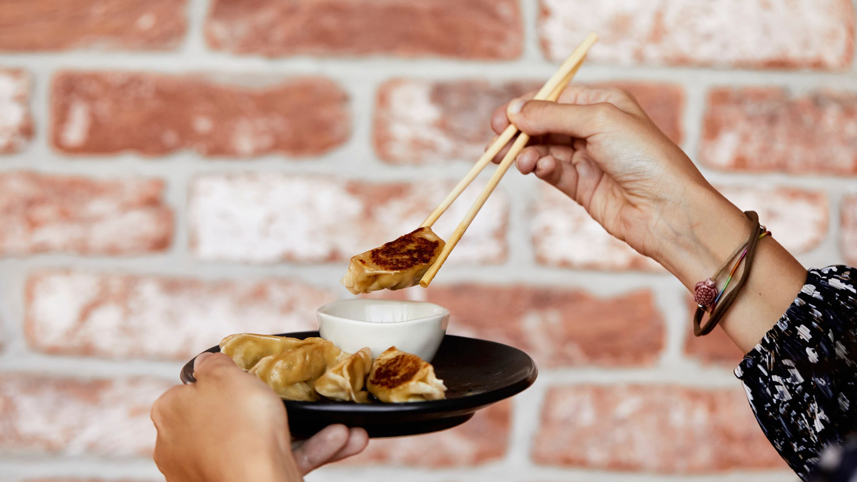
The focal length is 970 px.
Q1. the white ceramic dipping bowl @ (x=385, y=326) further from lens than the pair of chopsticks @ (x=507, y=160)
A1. No

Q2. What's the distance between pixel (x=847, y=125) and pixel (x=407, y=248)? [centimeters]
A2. 38.1 centimeters

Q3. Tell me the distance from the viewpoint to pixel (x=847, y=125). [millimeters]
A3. Somewhere near 749 millimeters.

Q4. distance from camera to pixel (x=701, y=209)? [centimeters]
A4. Somewhere near 61.3 centimeters.

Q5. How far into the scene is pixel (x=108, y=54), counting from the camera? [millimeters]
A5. 741 millimeters or so.

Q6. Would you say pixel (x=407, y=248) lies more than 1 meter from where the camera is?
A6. No

